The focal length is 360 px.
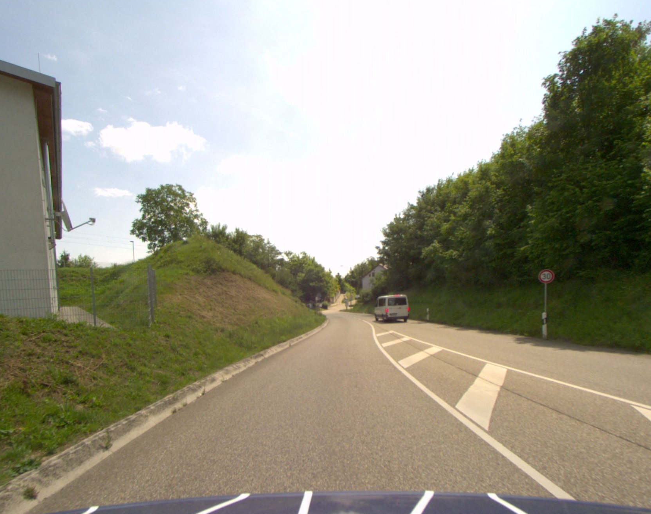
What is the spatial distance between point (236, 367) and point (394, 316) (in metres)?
20.4

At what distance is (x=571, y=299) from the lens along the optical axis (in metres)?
16.3

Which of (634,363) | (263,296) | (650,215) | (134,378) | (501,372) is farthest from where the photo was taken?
(263,296)

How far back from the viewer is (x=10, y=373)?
4.63 m

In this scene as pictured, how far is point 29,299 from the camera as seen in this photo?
810cm

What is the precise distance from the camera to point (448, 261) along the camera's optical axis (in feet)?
109

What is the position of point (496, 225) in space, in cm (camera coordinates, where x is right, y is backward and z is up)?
(1028, -2276, 176)

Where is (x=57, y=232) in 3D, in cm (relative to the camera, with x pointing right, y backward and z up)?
(-709, -930, 62)

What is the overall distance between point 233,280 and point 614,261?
60.8 feet

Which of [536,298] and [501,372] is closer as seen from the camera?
[501,372]

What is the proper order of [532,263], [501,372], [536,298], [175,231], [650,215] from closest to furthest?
[501,372]
[650,215]
[536,298]
[532,263]
[175,231]

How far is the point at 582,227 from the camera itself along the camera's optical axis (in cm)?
1665

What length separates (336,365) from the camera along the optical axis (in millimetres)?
10474

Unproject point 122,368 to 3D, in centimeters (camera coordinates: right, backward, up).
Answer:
(-385, -632, -210)

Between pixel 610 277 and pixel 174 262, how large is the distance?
2154 centimetres

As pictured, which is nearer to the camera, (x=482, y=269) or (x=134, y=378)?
(x=134, y=378)

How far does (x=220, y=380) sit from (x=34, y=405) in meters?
3.84

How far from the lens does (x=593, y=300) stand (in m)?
15.5

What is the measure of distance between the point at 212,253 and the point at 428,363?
15960 mm

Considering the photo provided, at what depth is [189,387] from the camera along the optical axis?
262 inches

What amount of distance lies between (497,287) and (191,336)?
2137 cm

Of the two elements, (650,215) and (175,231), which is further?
(175,231)

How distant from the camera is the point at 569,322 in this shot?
15028mm
